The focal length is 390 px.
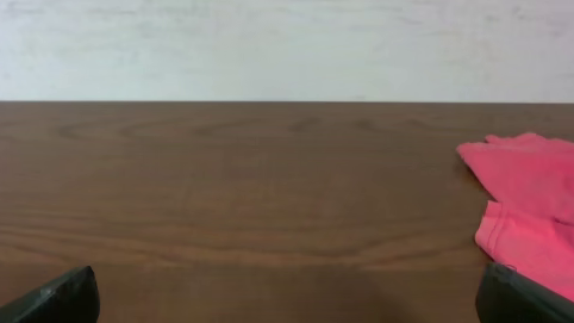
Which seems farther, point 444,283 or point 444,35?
point 444,35

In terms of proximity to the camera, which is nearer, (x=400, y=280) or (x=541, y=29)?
(x=400, y=280)

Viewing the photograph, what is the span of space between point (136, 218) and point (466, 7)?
50.2cm

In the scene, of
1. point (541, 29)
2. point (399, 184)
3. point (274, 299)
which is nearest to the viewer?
point (274, 299)

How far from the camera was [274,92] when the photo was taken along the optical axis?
1.953 feet

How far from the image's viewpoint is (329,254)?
13.18 inches

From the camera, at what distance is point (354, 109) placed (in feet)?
1.94

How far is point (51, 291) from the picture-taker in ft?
0.26

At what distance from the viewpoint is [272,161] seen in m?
0.46

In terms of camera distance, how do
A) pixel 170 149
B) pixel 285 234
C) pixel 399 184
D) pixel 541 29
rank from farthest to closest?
1. pixel 541 29
2. pixel 170 149
3. pixel 399 184
4. pixel 285 234

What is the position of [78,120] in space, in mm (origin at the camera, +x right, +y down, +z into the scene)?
(-304, -59, 557)

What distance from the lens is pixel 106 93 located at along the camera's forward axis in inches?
23.65

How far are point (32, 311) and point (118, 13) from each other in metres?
0.55

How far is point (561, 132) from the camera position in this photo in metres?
0.53

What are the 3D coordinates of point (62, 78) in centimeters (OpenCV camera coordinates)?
(-34.6, -12.9, 58.9)

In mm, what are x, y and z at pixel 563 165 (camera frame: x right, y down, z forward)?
(304, 4, 422)

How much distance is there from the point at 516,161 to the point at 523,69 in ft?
0.72

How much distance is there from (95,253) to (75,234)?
0.04m

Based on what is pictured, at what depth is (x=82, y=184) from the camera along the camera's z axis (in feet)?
1.39

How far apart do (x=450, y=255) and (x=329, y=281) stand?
11.1 cm

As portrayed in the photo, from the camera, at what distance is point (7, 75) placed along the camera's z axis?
58.8 cm

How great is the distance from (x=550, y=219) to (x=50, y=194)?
499mm

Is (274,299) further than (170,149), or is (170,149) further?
(170,149)
